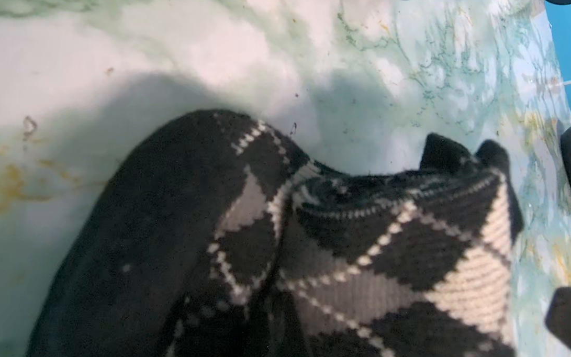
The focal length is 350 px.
Does the spot at pixel (389, 130) fall at a range of less than 9in from the camera? Answer yes or no.
=> Yes
I need to know which of the spot at pixel (143, 69) and the spot at pixel (518, 74) is farther from the camera.
=> spot at pixel (518, 74)
Work out which of the spot at pixel (228, 19) and the spot at pixel (18, 345) is closer to the camera.
=> spot at pixel (18, 345)
